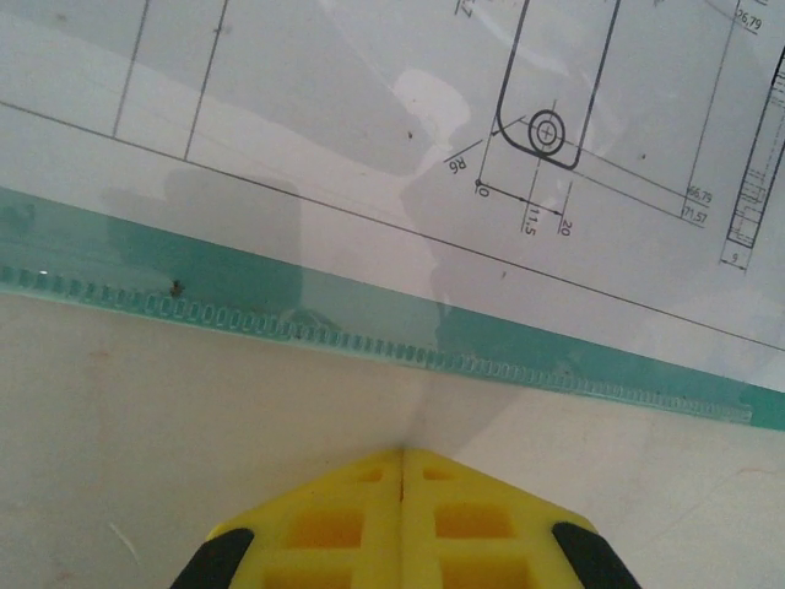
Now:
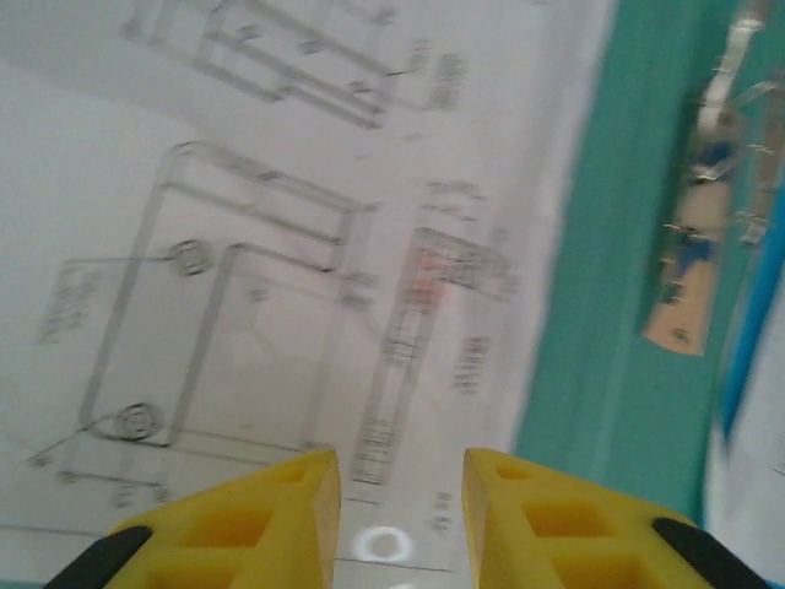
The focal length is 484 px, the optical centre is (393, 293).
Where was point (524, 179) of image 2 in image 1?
out of view
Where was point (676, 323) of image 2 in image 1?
out of view
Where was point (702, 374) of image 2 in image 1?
out of view
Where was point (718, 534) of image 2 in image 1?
out of view
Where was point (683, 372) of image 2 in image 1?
out of view
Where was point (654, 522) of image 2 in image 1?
on the gripper
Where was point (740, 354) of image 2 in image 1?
out of view
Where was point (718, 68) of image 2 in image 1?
out of view
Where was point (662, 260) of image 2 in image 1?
out of view
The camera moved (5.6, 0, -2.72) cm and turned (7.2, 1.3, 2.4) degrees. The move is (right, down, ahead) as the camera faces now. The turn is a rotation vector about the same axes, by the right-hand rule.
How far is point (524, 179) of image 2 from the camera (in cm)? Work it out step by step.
In image 1: out of view, so can't triangulate
Depth ≈ 15.7 cm
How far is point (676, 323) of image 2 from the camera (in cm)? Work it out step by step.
In image 1: out of view, so can't triangulate
Depth ≈ 18.4 cm
